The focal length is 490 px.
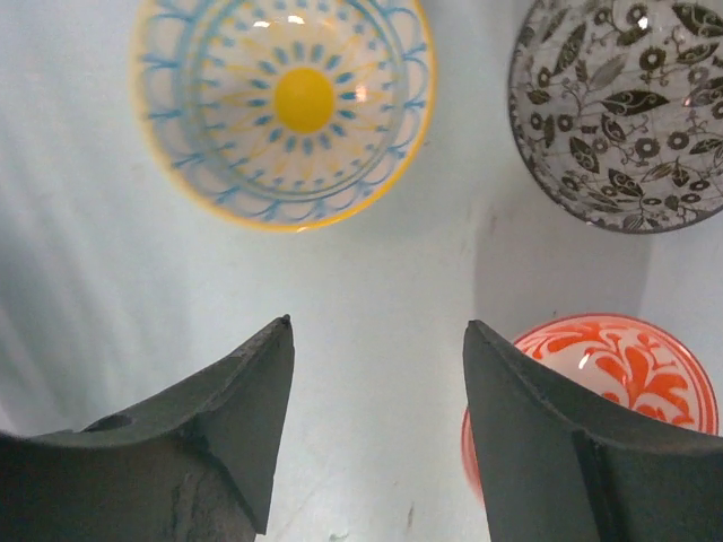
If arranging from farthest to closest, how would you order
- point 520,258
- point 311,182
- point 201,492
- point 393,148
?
point 520,258, point 311,182, point 393,148, point 201,492

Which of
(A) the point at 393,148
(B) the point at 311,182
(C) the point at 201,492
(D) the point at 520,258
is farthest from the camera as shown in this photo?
(D) the point at 520,258

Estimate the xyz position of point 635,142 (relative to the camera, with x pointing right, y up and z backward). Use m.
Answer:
(0.136, 0.064, -0.234)

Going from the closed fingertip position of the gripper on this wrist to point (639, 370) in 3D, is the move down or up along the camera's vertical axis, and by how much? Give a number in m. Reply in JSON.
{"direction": "down", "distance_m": 0.032}

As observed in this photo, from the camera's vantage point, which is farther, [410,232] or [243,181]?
[410,232]

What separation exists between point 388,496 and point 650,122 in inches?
9.86

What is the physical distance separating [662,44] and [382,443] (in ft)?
0.827

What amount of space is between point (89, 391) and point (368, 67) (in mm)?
239

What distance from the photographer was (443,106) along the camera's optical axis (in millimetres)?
246

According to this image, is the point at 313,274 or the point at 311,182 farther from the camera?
the point at 313,274

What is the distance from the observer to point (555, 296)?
0.858ft

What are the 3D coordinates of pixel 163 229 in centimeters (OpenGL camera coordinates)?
(-10.7, 2.2, -26.6)

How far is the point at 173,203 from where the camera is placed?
10.36 inches

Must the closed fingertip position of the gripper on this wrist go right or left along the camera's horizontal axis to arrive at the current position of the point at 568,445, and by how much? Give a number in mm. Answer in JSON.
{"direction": "right", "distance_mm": 23}

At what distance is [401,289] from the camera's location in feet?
0.871

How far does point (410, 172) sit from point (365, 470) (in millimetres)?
175

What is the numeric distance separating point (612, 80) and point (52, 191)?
295mm

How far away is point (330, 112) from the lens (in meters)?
0.240

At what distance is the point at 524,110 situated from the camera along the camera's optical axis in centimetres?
21.6

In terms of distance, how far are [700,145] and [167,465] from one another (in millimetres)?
254

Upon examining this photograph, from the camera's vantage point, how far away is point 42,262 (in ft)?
0.898

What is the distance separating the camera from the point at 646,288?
258 millimetres

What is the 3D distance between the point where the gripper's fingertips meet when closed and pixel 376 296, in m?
0.118

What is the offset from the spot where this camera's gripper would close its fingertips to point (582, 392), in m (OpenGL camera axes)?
(0.036, -0.006, 0.062)

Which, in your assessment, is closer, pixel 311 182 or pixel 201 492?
pixel 201 492

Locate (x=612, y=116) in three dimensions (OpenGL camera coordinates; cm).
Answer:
(12.5, 7.7, -23.6)

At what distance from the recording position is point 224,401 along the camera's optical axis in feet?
0.278
